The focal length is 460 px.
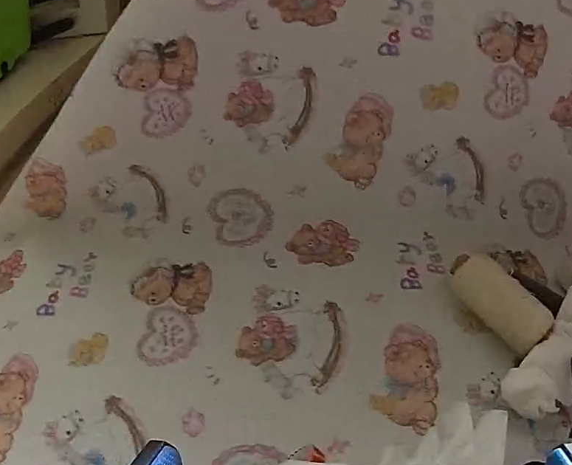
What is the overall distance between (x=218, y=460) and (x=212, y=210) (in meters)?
0.126

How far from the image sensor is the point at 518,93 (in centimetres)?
20.2

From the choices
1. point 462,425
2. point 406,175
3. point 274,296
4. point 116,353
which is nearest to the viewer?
point 462,425

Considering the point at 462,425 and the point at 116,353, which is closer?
the point at 462,425

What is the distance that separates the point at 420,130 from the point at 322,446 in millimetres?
157

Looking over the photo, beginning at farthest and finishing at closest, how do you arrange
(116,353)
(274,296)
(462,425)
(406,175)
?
(406,175) → (274,296) → (116,353) → (462,425)

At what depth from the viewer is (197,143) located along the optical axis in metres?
0.225

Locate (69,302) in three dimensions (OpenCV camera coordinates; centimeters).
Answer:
(-9.9, 2.7, 18.9)

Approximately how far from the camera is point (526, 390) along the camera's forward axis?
5.73 inches

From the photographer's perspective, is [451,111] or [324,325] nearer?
[324,325]

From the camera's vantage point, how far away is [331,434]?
149mm

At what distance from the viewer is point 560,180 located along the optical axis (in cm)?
22.4

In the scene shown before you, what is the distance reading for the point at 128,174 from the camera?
22.7 centimetres

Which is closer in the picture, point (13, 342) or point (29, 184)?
point (13, 342)

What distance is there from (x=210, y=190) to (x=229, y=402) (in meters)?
0.114

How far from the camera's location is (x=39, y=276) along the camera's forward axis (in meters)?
0.199

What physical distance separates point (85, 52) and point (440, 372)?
1.229ft

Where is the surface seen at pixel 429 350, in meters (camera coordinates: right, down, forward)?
(0.059, 0.048, 0.176)

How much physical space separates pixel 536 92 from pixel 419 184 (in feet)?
0.264

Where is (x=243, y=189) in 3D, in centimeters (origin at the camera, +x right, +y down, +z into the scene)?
(-2.2, -2.3, 23.4)

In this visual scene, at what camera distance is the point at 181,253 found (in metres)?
0.210

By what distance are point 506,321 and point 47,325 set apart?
19.9 cm

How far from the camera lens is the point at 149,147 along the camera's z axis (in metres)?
0.220
